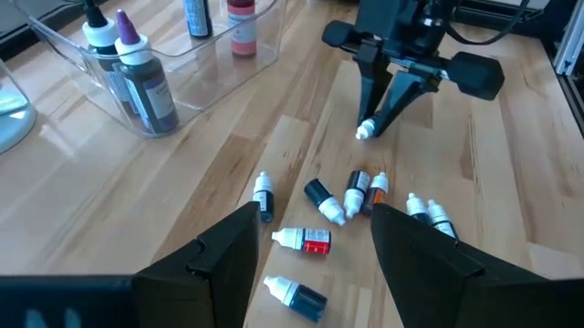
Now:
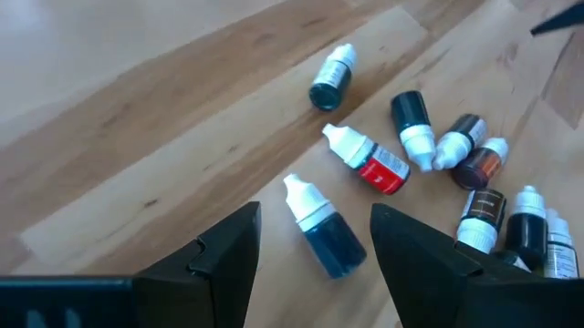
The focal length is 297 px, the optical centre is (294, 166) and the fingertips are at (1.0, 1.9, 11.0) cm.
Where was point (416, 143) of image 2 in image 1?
[329, 211]
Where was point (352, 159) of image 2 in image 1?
[296, 245]
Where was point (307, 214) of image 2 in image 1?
[285, 295]
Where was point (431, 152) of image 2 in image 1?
[340, 212]
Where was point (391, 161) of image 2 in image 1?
[316, 235]
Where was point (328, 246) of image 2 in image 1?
[305, 306]
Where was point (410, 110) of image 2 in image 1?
[316, 194]
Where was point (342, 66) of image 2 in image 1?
[264, 193]
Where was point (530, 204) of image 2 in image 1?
[414, 207]
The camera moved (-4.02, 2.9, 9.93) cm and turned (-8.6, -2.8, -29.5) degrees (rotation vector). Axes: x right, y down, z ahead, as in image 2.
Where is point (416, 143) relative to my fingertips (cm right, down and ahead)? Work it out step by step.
Match in image 1: (329, 211)
Lens distortion: small
Corrected for the turn = (329, 211) rotated by (8.6, 2.8, 29.5) degrees = (327, 183)
Shift in x = 327 - 416 = -89 px
Pixels from centre = 327 - 294 = 33 px
Depth = (focal length * move right - pixels from centre * move ahead) / shift = (297 * (-4.02) - 33 * 9.93) / (-89) = (-1193.94 - 327.69) / (-89) = -1521.63 / (-89) = 17.1 cm
Right of the camera = (x - centre x) * depth / focal length = (416 - 294) * 17.1 / 297 = 7.0 cm
Down from the camera = (y - centre y) * depth / focal length = (143 - 166) * 17.1 / 297 = -1.3 cm
Offset = (right, down, depth) - fingertips = (7.0, -1.3, 17.1) - (1.0, 1.9, 11.0) = (6.0, -3.2, 6.1) cm
Between the fingers? no
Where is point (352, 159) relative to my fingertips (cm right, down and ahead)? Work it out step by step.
Match in image 1: (296, 245)
Lens distortion: small
Corrected for the turn = (296, 245) rotated by (8.6, 2.8, 29.5) degrees = (283, 195)
Shift in x = 283 - 352 = -69 px
Pixels from centre = 283 - 294 = -11 px
Depth = (focal length * move right - pixels from centre * move ahead) / shift = (297 * (-4.02) - (-11) * 9.93) / (-69) = (-1193.94 - (-109.23)) / (-69) = -1084.71 / (-69) = 15.7 cm
Right of the camera = (x - centre x) * depth / focal length = (352 - 294) * 15.7 / 297 = 3.1 cm
Down from the camera = (y - centre y) * depth / focal length = (159 - 166) * 15.7 / 297 = -0.4 cm
Offset = (right, down, depth) - fingertips = (3.1, -0.4, 15.7) - (1.0, 1.9, 11.0) = (2.1, -2.3, 4.7) cm
Between the fingers? no
